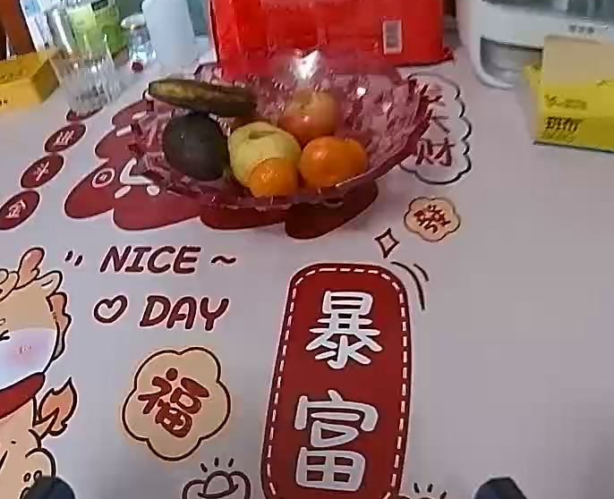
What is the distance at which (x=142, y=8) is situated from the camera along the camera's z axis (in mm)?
678

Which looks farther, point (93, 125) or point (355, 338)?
point (93, 125)

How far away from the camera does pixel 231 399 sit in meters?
0.367

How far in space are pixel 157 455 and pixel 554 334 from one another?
0.303 metres

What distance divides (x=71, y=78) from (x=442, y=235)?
0.519 metres

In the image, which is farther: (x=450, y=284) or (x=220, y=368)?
(x=450, y=284)

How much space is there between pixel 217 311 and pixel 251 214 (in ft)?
0.371

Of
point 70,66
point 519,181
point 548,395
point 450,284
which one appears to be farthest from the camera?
point 70,66

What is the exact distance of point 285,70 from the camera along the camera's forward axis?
0.589 meters

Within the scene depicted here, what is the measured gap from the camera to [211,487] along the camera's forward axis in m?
0.322

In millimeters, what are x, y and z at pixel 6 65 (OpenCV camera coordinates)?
(-470, -313, 751)

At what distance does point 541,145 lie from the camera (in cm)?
54.4

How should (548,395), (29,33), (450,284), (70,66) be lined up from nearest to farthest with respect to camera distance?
(548,395)
(450,284)
(70,66)
(29,33)

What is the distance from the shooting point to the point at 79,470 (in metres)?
0.334

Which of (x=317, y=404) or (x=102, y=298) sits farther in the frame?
(x=102, y=298)

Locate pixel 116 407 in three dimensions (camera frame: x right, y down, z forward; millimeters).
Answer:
(-139, 113, 369)

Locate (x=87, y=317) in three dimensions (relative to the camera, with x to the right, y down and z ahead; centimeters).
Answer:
(-18.4, 5.4, 43.1)

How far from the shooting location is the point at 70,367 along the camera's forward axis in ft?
1.300

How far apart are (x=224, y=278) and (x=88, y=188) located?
0.725 ft

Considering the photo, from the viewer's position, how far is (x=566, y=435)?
12.81 inches

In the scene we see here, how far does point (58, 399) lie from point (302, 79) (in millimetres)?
412

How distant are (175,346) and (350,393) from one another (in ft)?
0.452

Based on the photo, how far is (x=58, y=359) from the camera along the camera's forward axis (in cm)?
40.3
